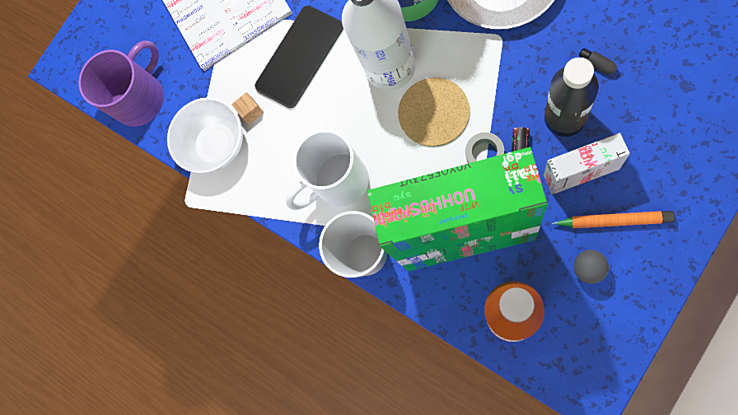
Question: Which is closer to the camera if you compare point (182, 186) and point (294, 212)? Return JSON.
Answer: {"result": "point (294, 212)"}

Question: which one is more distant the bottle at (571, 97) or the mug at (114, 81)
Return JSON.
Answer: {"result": "mug"}

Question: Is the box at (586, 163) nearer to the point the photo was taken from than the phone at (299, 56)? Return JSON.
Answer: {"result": true}

